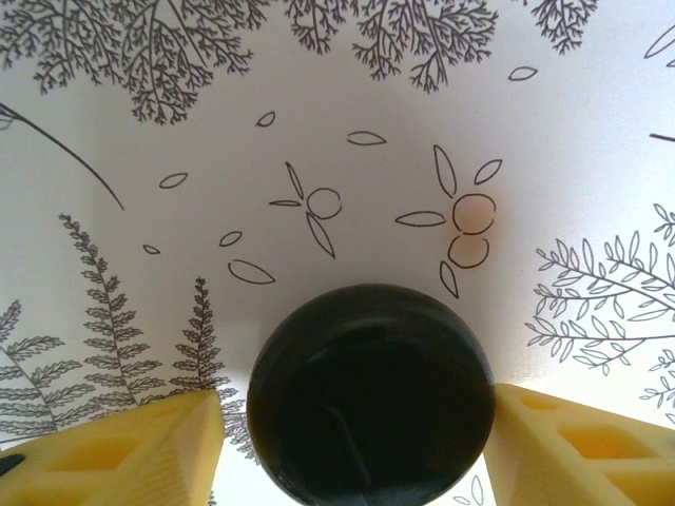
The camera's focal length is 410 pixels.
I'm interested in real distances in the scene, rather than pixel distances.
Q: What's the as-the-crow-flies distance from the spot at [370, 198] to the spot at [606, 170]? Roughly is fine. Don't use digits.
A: Five centimetres
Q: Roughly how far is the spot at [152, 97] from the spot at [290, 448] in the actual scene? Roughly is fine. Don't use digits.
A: Seven centimetres
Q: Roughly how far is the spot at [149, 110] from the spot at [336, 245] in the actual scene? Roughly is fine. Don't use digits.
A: Four centimetres
